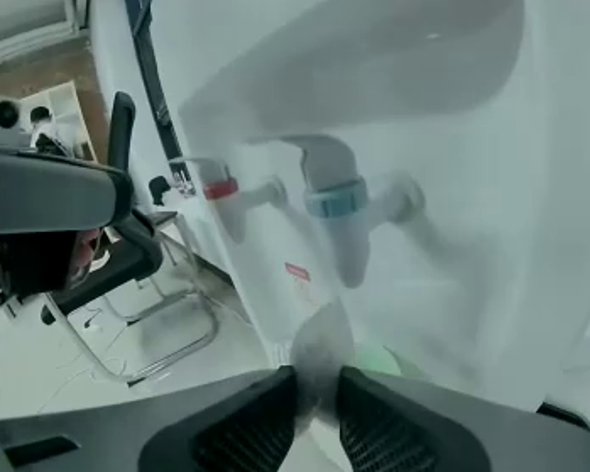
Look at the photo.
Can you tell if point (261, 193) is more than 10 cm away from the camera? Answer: yes
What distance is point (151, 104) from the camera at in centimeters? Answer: 198.1 cm, roughly.
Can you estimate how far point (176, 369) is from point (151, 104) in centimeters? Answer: About 215.1 cm, straight-line.
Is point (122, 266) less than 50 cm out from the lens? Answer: no
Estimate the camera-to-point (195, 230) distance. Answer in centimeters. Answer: Approximately 149.8 cm.
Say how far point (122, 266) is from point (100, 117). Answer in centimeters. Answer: Looks like 266.8 cm.
